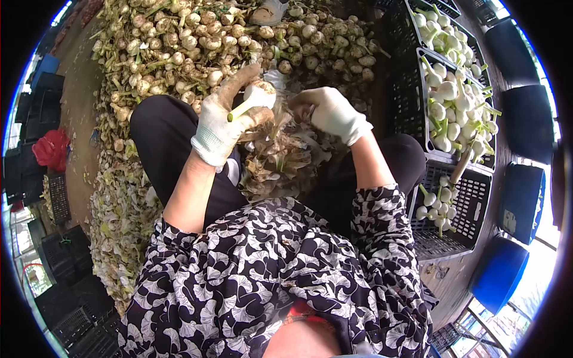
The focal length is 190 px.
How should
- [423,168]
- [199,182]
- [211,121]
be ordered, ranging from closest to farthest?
1. [211,121]
2. [199,182]
3. [423,168]

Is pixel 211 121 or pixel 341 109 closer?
pixel 211 121

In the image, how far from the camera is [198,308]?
137mm

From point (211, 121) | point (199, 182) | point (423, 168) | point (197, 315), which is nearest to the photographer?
point (197, 315)

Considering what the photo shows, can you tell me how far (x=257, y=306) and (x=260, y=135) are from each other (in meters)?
0.498

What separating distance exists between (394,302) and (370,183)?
0.181 meters

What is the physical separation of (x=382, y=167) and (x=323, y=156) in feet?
1.118

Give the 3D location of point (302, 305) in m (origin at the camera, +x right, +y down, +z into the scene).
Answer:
(0.020, 0.121, 0.156)

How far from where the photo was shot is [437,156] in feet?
1.052

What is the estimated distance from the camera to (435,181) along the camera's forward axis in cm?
52.5

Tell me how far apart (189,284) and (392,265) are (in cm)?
26.1

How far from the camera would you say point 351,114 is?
0.806 feet

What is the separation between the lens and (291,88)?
1.905 ft

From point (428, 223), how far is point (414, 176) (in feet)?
1.434

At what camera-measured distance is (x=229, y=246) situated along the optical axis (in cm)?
21.4

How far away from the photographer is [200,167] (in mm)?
227

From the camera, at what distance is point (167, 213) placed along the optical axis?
24.7cm

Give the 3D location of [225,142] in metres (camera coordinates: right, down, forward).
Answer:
(-0.071, -0.052, 0.216)

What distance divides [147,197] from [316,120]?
68.3 centimetres

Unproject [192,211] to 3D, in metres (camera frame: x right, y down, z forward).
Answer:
(-0.140, 0.040, 0.258)

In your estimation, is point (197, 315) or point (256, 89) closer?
point (197, 315)

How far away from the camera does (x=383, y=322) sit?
0.137 metres

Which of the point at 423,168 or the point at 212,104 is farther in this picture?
the point at 423,168
